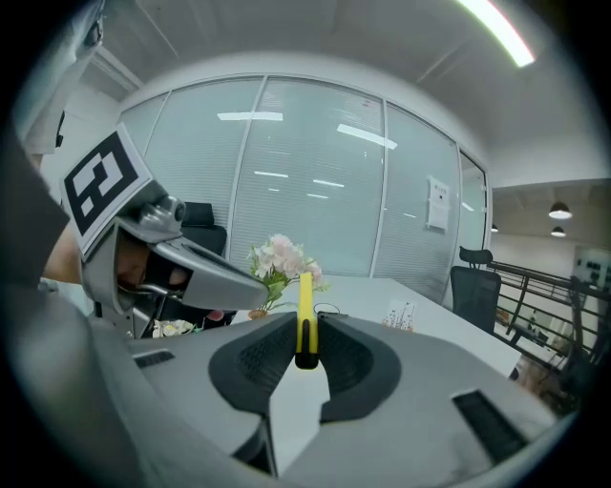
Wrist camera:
In this image, the depth of the knife at (305, 305) is roughly one hundred twenty-two millimetres.
In this image, the depth of pixel (310, 213) is roughly one thousand eleven millimetres.
In this image, the depth of pixel (397, 261) is roughly one thousand one hundred ten millimetres.
In this image, the depth of pixel (376, 276) is roughly one thousand one hundred seven millimetres.
